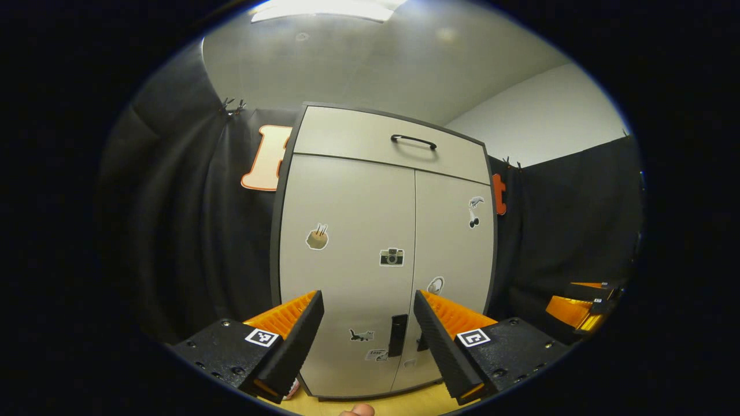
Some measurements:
Report the depth value at point 448,262.
A. 35.2 cm
B. 65.7 cm
-> A
Depth estimate for the shoe cabinet @ 384,255, please.
A. 16.8 cm
B. 61.5 cm
C. 8.8 cm
D. 32.1 cm
-> D
What is the distance between the camera and point 398,222?
A. 53.8 cm
B. 34.2 cm
-> B
I want the one farther from the camera, point 370,163 or point 444,153.
A. point 444,153
B. point 370,163
-> A
Hey, which is nearer the camera, point 300,304 or point 335,198?
A. point 300,304
B. point 335,198
-> A
